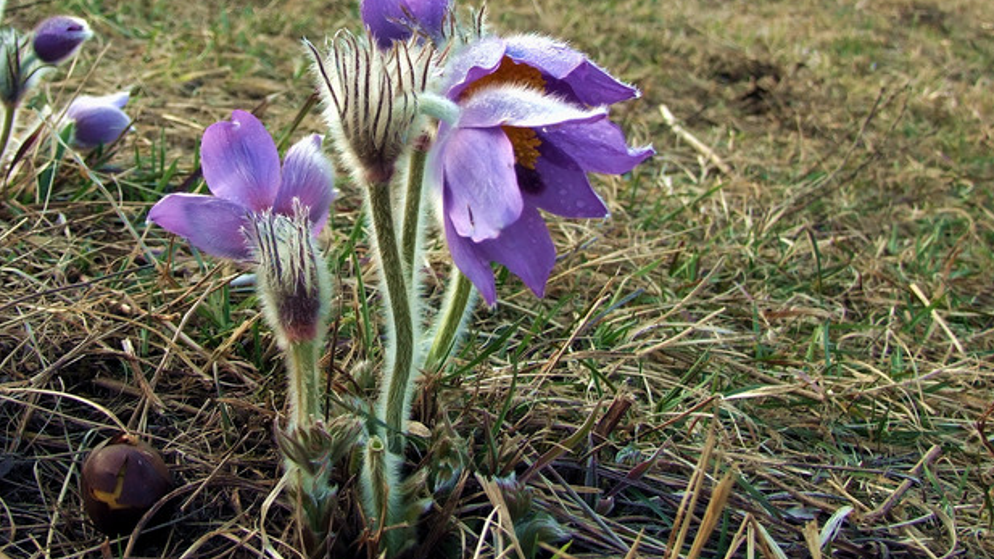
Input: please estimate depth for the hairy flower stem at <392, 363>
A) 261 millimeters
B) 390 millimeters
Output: A
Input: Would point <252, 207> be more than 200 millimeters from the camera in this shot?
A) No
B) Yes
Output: B
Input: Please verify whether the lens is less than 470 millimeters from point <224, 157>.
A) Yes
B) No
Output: A
